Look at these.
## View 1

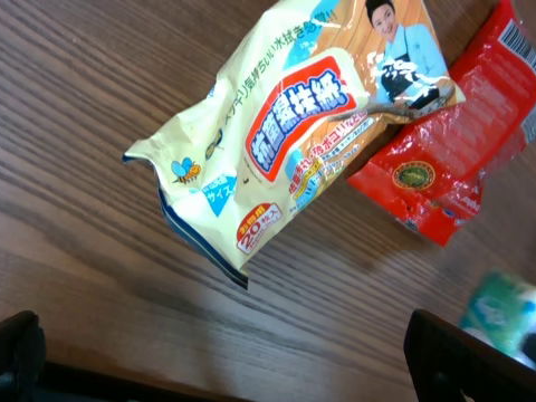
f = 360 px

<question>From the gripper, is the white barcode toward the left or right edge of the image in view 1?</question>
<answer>right</answer>
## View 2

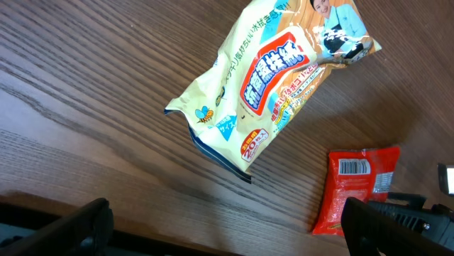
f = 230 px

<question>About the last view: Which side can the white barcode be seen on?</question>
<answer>right</answer>
